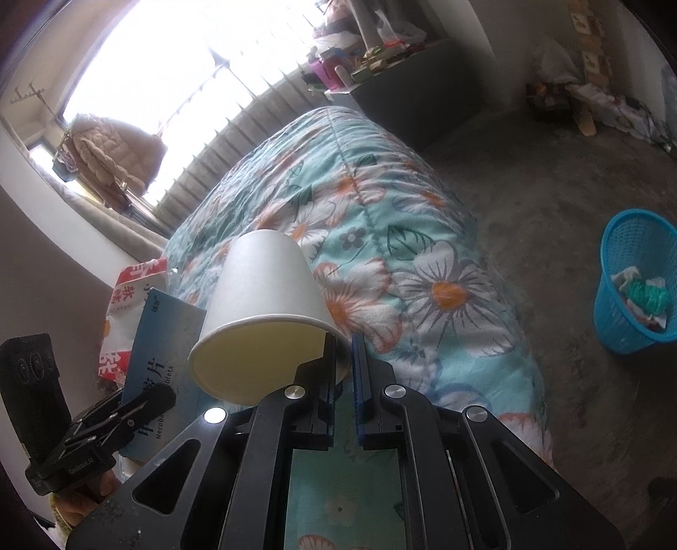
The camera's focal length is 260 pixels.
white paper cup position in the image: <267, 296>
